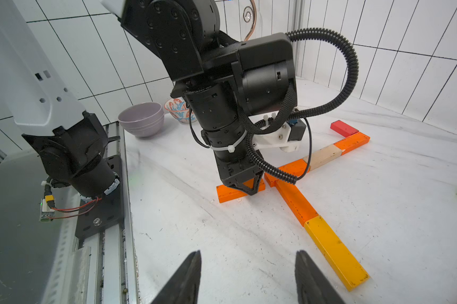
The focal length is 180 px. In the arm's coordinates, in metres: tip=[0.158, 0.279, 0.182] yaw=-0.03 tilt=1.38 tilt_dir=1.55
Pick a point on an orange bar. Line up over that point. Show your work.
Orange bar: at (353, 141)
Going straight down, the gripper lands: below the picture
Error right in the picture ≈ 0.232 m
Error up in the picture ≈ 0.303 m
Picture right, in the arm's axes = (cos(yaw), sin(yaw)) = (cos(-0.03), sin(-0.03)) = (1.000, -0.030)
Picture up, in the arm's axes = (-sin(yaw), cos(yaw)) = (0.030, 1.000)
Move = error right × picture right + error up × picture up = 0.232 × (1.000, -0.030) + 0.303 × (0.030, 1.000) = (0.241, 0.296) m
New position = tip + move = (0.158, 0.279) + (0.241, 0.296) = (0.399, 0.575) m
Length of the move = √(0.241² + 0.296²) = 0.382 m
Lined up to begin with (within 0.02 m)? 0.382 ≥ 0.02, so no
